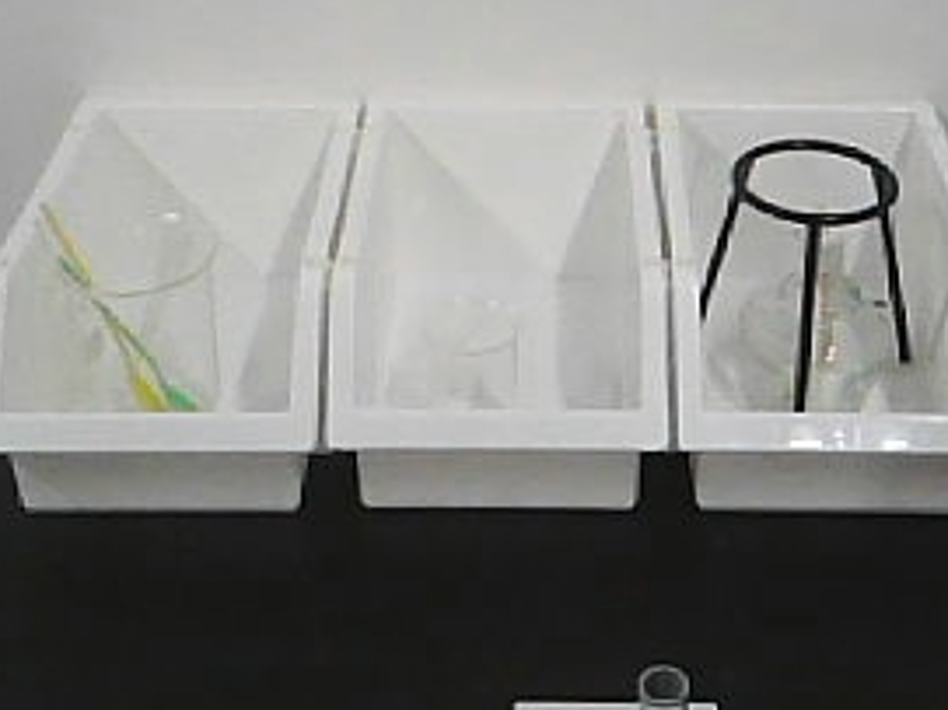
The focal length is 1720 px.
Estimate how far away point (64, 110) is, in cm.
95.5
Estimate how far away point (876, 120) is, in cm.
94.2
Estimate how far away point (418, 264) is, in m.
0.983
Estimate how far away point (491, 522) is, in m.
0.806
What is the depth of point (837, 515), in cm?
80.3
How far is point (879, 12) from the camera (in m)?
0.932
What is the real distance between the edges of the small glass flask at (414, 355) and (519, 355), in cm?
5.7
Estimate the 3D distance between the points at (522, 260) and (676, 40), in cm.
15.7
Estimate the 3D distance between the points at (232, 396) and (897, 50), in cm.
40.0
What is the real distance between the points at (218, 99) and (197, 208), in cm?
6.4
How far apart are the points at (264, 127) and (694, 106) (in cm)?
23.8
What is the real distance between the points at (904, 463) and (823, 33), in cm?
25.3
